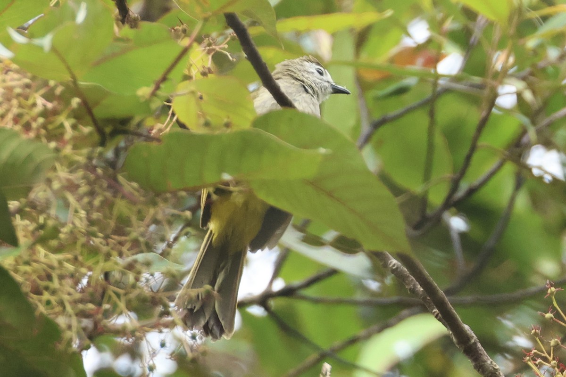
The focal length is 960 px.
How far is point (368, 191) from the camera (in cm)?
39.7
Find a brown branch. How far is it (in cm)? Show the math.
Position in the image: (429, 142)
Opposite edges: (422, 215), (438, 51)
Apparent size = sqrt((438 - 422)**2 + (215 - 51)**2) = 165 px
Real size ~ 11.2 cm
Distance = focal length * real size / apparent size = 960 * 11.2 / 165 = 65.2 cm
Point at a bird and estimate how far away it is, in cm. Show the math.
Position in the image: (244, 214)
Opposite edges: (195, 327), (310, 56)
Apparent size = sqrt((310 - 195)**2 + (327 - 56)**2) = 294 px
Real size ~ 19.7 cm
Distance = focal length * real size / apparent size = 960 * 19.7 / 294 = 64.3 cm
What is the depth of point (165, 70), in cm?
42.5
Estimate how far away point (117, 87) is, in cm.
42.4
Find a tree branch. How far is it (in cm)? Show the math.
Position in the image: (427, 99)
Opposite edges: (359, 148), (486, 23)
Apparent size = sqrt((486 - 359)**2 + (148 - 23)**2) = 178 px
Real size ~ 12.8 cm
Distance = focal length * real size / apparent size = 960 * 12.8 / 178 = 69.0 cm
